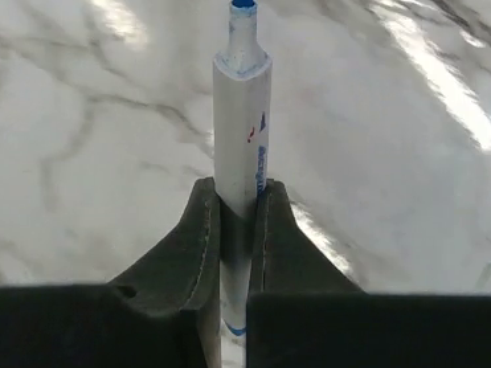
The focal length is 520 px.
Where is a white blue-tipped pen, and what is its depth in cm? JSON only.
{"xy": [241, 65], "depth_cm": 10.3}
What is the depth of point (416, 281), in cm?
22.1
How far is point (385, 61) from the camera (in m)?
0.20
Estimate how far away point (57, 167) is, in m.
0.22
